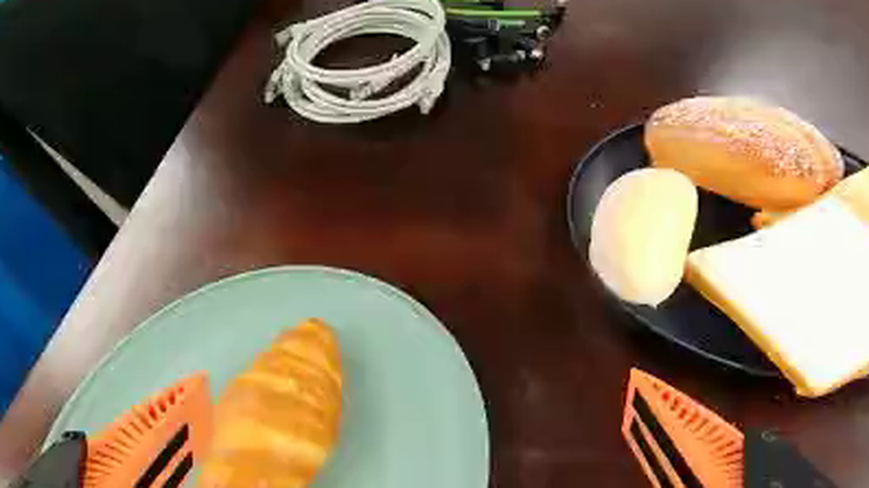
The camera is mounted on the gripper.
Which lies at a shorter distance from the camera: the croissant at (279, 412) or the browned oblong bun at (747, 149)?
Looks like the croissant.
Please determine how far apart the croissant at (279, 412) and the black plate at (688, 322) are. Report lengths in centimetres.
Around 26.1 centimetres, point to point.
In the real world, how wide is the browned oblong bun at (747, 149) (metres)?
About 0.073 metres across.
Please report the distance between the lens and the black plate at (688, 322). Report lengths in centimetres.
About 33.9 centimetres.
